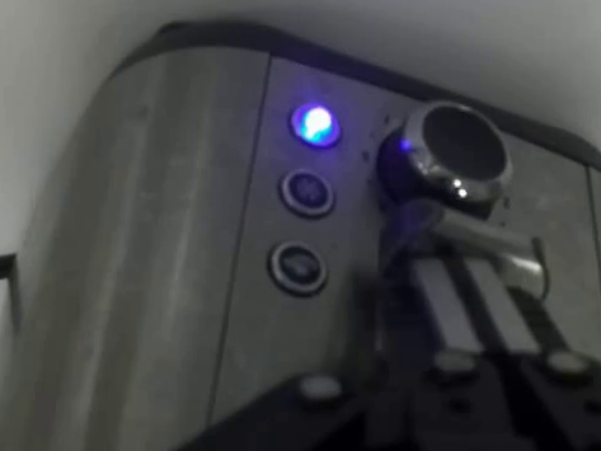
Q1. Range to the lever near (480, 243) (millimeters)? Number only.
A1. 178

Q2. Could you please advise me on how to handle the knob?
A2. Grip it lightly around its rim and turn it slowly, without pulling on it.

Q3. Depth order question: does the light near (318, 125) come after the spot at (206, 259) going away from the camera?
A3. yes

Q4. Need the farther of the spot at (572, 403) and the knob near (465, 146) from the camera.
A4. knob near (465, 146)

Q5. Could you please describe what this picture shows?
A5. It shows a close, slightly blurry view of a silver metallic appliance with a column of three round buttons, the top one glowing blue, beside a dark knob with a shiny rim, with part of a dark gripper at the lower right.

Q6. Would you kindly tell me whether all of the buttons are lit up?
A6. No, just one of them is lit.

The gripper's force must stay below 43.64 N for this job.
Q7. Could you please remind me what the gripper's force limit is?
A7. The gripper's force limit is 43.64 N.

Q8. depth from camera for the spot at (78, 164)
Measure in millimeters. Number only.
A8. 210

